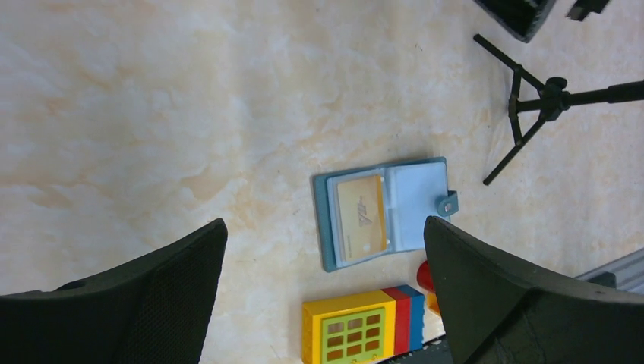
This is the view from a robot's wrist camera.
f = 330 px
Can u tell how long the tan-yellow card is
[mm]
Answer:
86 mm
Q: distance between the tan-yellow card at 358,191 and the thin black stand at 555,101 (mm)?
Answer:
252 mm
